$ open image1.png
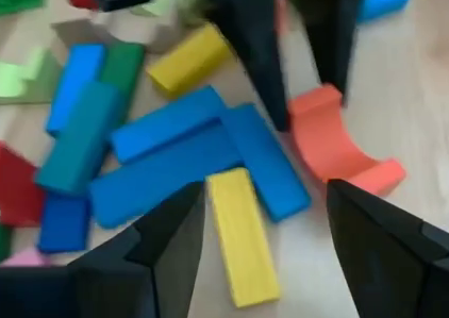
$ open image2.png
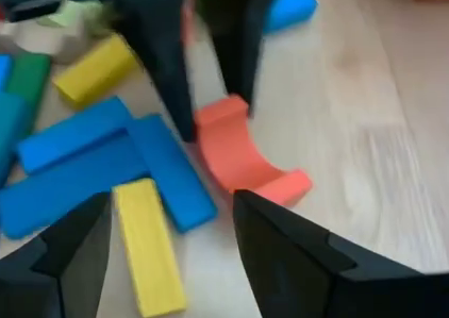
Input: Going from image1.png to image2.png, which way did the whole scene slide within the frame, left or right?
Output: left
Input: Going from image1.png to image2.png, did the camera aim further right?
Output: yes
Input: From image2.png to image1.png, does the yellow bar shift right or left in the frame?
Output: right
